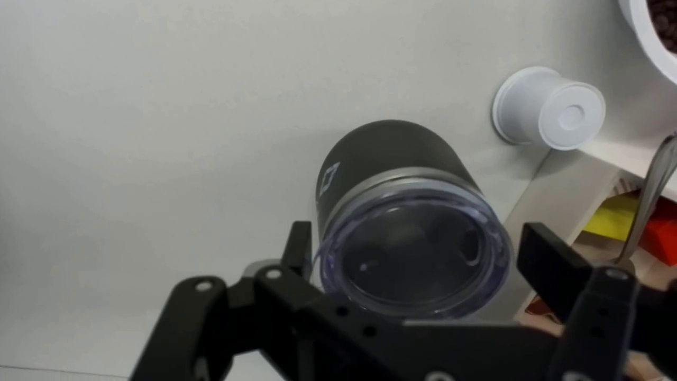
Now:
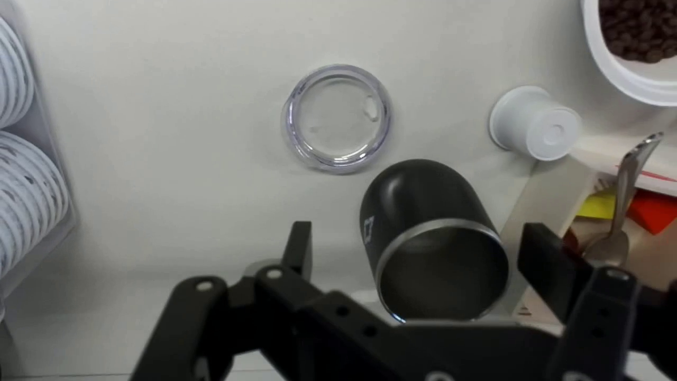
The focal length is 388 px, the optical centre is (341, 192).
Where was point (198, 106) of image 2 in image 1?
[147, 32]
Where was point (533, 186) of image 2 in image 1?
[536, 190]
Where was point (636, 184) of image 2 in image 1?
[663, 191]
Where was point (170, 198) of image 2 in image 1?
[100, 146]
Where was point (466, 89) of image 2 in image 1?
[471, 60]
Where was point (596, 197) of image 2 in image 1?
[609, 210]
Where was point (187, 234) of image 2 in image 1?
[116, 195]
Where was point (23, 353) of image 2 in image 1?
out of view
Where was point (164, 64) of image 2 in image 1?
out of view
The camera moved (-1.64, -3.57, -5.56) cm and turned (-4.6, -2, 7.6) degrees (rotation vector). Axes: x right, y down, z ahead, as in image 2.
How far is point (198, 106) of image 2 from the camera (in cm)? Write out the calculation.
Match in image 1: (147, 32)
Lens distortion: small
With the camera's turn undone = (147, 32) rotated by (4.6, 2, -7.6) degrees = (136, 25)
Shift in y = 25 - 106 = -81 px
Pixels from centre = 25 - 192 = -167 px
Depth = (focal length * move down - pixels from centre * move ahead) / shift = (388 * (-3.57) - (-167) * (-5.56)) / (-81) = (-1385.16 - 928.52) / (-81) = -2313.68 / (-81) = 28.6 cm
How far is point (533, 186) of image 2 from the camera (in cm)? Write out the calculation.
Match in image 1: (536, 190)
Lens distortion: small
With the camera's turn undone = (536, 190) rotated by (4.6, 2, -7.6) degrees = (550, 131)
Shift in y = 131 - 186 = -55 px
Pixels from centre = 131 - 192 = -61 px
Depth = (focal length * move down - pixels from centre * move ahead) / shift = (388 * (-3.57) - (-61) * (-5.56)) / (-55) = (-1385.16 - 339.16) / (-55) = -1724.32 / (-55) = 31.4 cm
